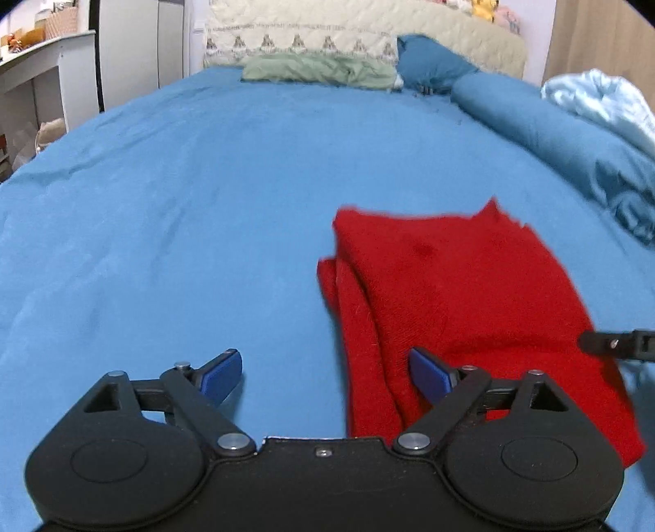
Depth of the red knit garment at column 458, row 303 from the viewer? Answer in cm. Somewhere near 17.0 centimetres.
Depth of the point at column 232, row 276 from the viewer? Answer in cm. Somewhere near 21.8 centimetres.
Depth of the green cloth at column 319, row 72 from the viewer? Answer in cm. Somewhere near 96.8 centimetres.
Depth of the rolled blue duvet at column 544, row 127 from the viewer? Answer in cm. Somewhere near 53.3 centimetres.
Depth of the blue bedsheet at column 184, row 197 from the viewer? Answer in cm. Somewhere near 29.3 centimetres.
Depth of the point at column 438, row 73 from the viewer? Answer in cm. Somewhere near 108.4 centimetres.
